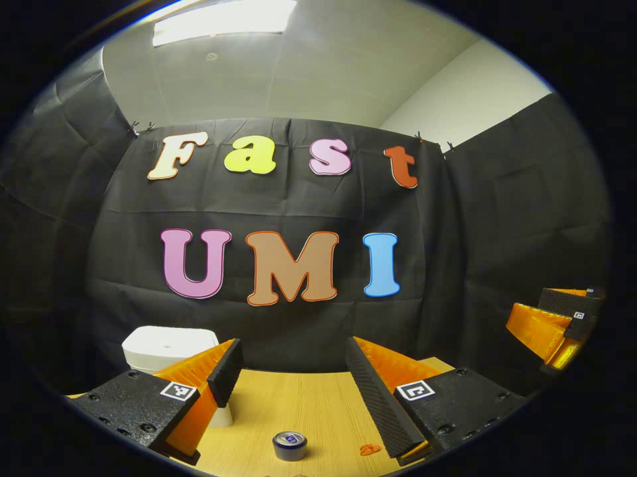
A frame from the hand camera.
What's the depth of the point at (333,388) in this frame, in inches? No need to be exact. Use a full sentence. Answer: Along the camera's viewing axis, the point at (333,388) is 21 inches out.
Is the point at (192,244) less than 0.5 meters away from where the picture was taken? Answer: nope
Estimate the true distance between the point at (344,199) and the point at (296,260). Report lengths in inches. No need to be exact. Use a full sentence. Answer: The actual distance between the point at (344,199) and the point at (296,260) is close to 13 inches.
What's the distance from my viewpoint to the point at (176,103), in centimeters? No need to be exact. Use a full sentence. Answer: Seen from the camera, the point at (176,103) lies at a depth of 131 centimeters.
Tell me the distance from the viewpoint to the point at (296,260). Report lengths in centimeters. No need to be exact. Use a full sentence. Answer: In this image, the depth of the point at (296,260) is roughly 74 centimeters.
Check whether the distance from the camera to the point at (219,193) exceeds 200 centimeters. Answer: nope
